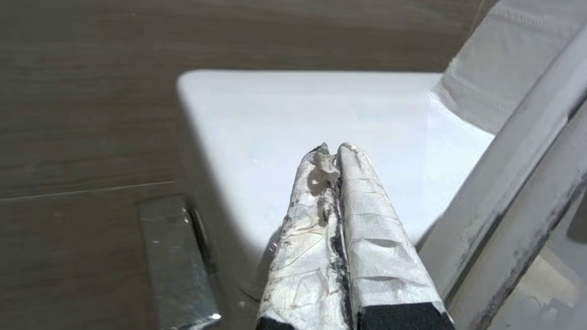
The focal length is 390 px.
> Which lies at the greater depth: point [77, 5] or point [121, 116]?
Point [121, 116].
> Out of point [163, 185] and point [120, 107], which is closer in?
Point [120, 107].
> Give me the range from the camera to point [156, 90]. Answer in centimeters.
36.1 cm.
